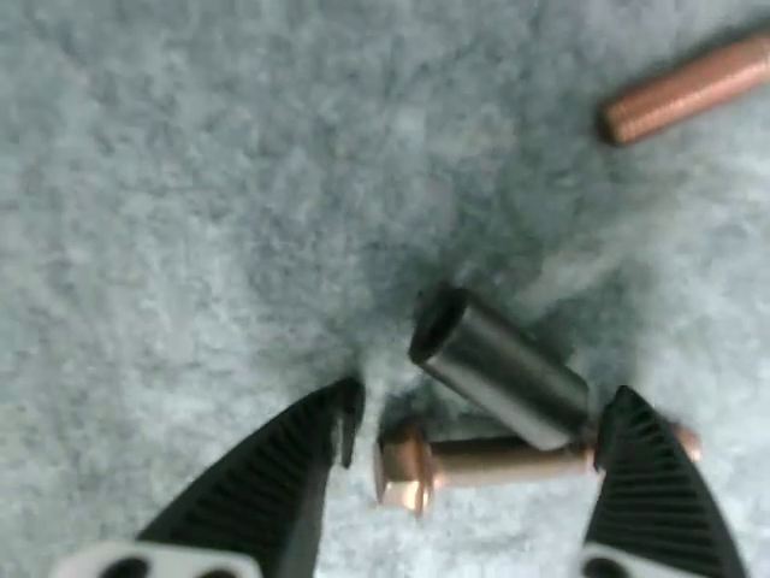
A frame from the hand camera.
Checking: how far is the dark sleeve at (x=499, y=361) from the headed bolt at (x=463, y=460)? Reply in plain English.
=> 25 millimeters or so.
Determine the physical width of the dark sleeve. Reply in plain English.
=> I'd say 16 millimeters.
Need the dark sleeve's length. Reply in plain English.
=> Estimated 38 millimeters.
